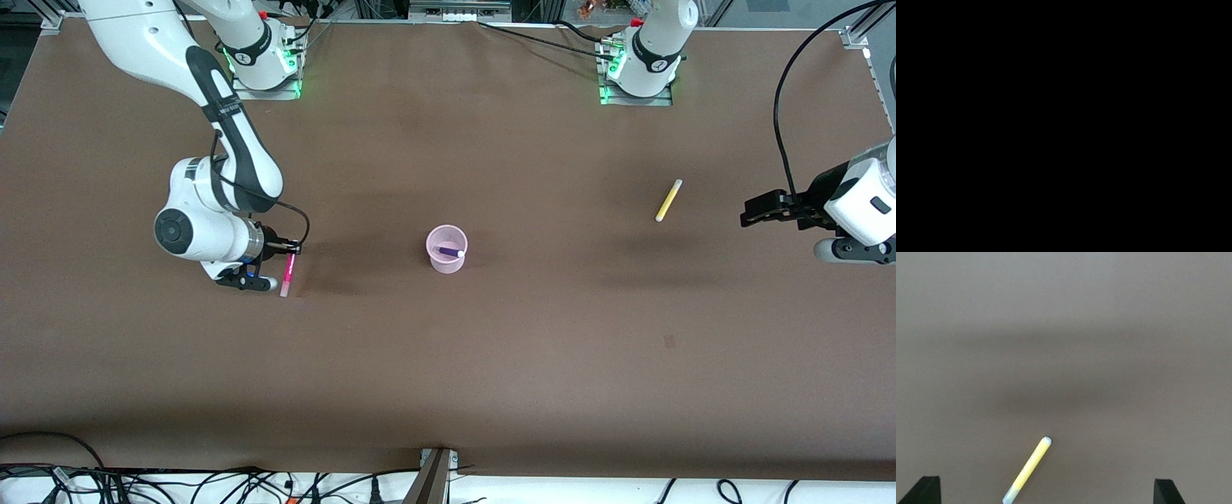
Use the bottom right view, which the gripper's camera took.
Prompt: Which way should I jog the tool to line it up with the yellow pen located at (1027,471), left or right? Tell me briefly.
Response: Left, that's it.

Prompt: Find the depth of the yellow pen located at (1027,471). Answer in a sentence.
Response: The yellow pen located at (1027,471) sits about 22.4 inches away.

